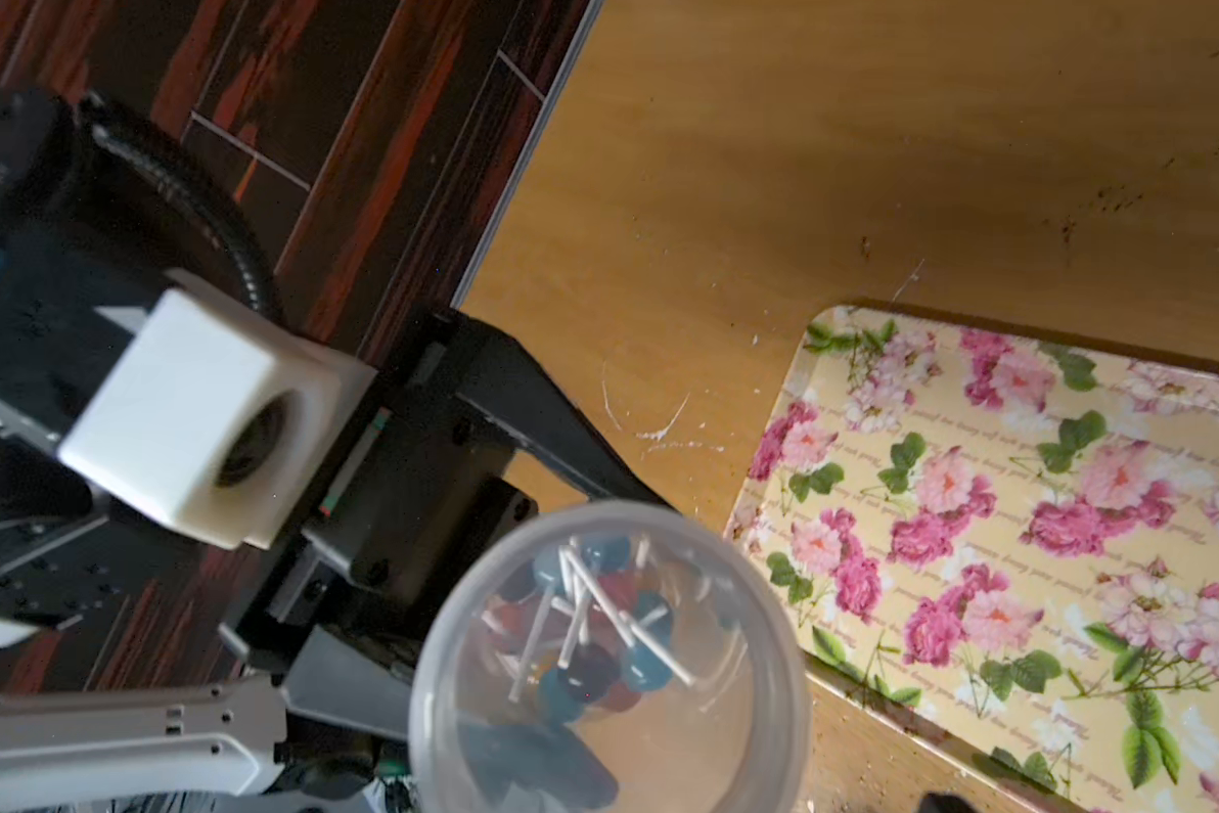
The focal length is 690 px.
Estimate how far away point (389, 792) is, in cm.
58.9
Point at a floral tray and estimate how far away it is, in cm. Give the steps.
Position in the image: (1087, 554)
Edge pixels: (982, 778), (1152, 363)
Apparent span = √((1152 − 982)² + (778 − 363)²) = 448 px
Physical span ≈ 21.1 cm
Distance from the camera = focal length × physical span ÷ apparent span = 690 × 21.1 ÷ 448 = 32.5 cm
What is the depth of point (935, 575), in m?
0.383
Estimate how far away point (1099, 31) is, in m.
0.410
